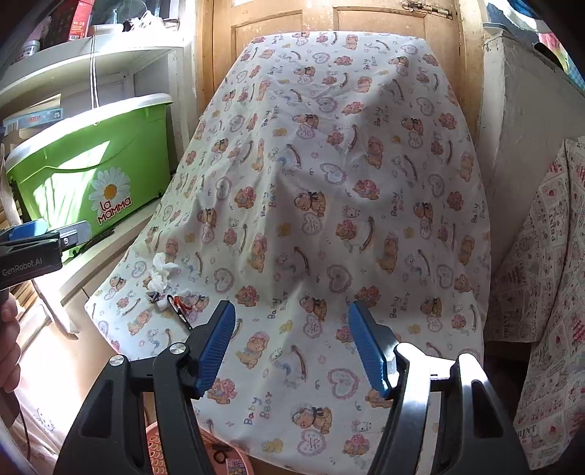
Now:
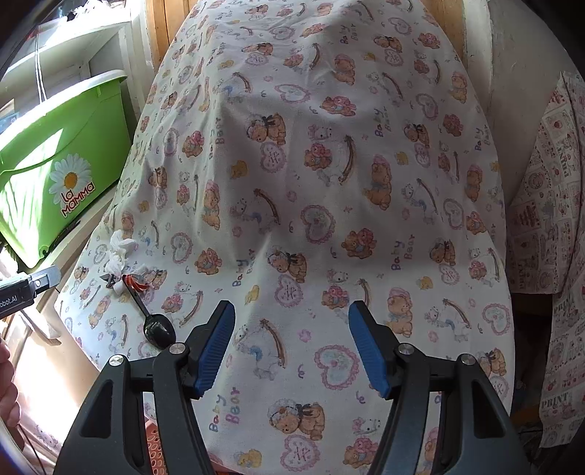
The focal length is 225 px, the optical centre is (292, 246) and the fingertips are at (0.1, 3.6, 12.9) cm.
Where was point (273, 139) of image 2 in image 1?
[314, 211]
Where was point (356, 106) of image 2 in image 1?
[380, 190]
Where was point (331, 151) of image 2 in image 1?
[357, 227]
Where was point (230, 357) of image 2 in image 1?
[266, 370]
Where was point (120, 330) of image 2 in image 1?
[163, 340]
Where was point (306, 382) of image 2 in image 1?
[320, 392]
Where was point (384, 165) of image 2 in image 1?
[394, 240]
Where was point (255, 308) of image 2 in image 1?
[288, 336]
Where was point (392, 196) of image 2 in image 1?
[396, 264]
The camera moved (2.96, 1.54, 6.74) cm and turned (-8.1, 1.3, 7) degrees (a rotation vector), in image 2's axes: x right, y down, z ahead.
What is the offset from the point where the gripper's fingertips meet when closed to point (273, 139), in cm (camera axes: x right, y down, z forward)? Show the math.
Match in image 1: (314, 211)
Lens distortion: too large to triangulate
Depth: about 18.4 cm
Right of the camera: about -1.7 cm
Down from the camera: about -9.5 cm
Offset = (right, down, depth) - fingertips = (-1.7, -9.5, 18.4) - (0.1, 3.6, 12.9) = (-1.8, -13.1, 5.5) cm
Would the fingertips close on that exact spot? no
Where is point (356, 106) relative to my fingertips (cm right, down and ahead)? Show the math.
Match in image 1: (380, 190)
Lens distortion: too large to triangulate
Depth: about 17.4 cm
Right of the camera: about 6.0 cm
Down from the camera: about -13.0 cm
Offset = (right, down, depth) - fingertips = (6.0, -13.0, 17.4) - (0.1, 3.6, 12.9) = (5.9, -16.6, 4.5) cm
Would the fingertips close on that exact spot? no
